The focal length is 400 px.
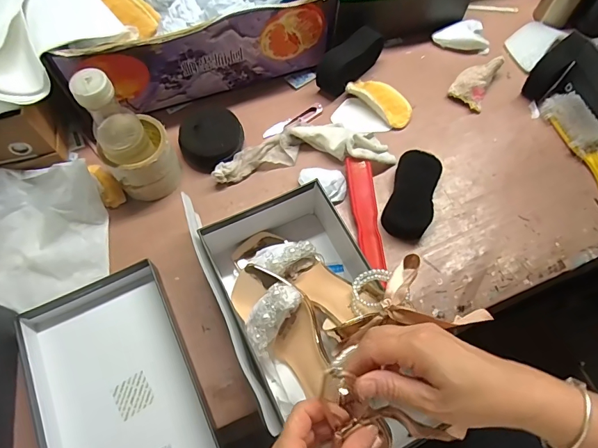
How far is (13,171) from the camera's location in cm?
55.5

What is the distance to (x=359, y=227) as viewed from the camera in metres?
0.546

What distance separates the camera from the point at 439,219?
56.5 cm

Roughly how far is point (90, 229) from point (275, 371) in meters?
0.312

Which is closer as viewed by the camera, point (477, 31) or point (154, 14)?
point (154, 14)

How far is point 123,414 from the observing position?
45.4cm

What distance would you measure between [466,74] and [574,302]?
0.751 metres

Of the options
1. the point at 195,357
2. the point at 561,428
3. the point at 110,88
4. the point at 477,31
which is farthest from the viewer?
the point at 477,31

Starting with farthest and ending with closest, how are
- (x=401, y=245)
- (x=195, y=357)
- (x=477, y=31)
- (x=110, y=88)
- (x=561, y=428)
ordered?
(x=477, y=31) > (x=401, y=245) > (x=195, y=357) > (x=110, y=88) > (x=561, y=428)

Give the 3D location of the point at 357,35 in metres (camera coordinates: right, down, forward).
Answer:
(0.091, -0.293, 0.623)

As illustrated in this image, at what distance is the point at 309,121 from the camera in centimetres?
62.9

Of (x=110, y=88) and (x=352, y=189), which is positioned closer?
(x=110, y=88)

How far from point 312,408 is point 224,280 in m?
0.240

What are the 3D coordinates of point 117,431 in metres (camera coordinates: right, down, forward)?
(-0.202, 0.231, 0.446)

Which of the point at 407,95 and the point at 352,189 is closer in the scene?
the point at 352,189

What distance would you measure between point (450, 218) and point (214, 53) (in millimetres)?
408

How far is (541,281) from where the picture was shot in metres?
0.527

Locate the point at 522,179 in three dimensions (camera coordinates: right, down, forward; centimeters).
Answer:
(33.1, -6.5, 59.4)

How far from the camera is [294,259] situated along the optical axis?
48.0 cm

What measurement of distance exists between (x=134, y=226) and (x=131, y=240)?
2.0 cm

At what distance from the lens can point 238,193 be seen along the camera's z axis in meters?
0.579

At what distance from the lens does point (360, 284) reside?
0.439 metres

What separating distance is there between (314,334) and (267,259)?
0.344ft
